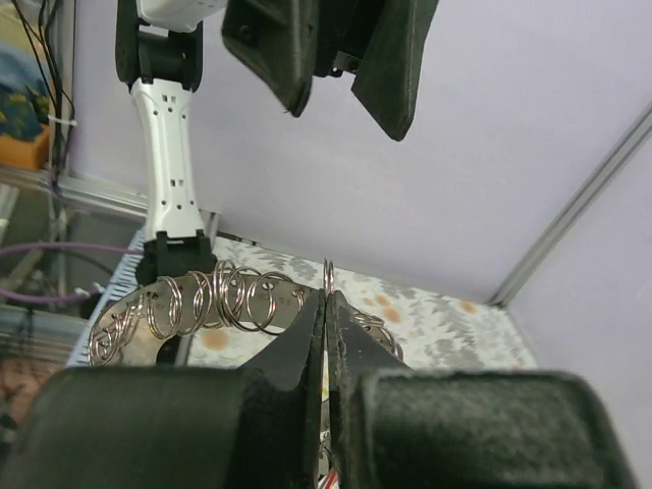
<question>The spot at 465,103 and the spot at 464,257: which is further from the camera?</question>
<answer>The spot at 464,257 is farther.</answer>
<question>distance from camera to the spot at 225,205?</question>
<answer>817 millimetres or so.</answer>
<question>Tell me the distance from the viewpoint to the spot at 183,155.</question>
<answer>Depth: 493 millimetres.</answer>
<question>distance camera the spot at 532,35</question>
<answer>Depth: 677 millimetres.</answer>
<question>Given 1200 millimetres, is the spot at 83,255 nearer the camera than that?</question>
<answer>yes</answer>
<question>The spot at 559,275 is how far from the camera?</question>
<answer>I'd estimate 889 millimetres.</answer>
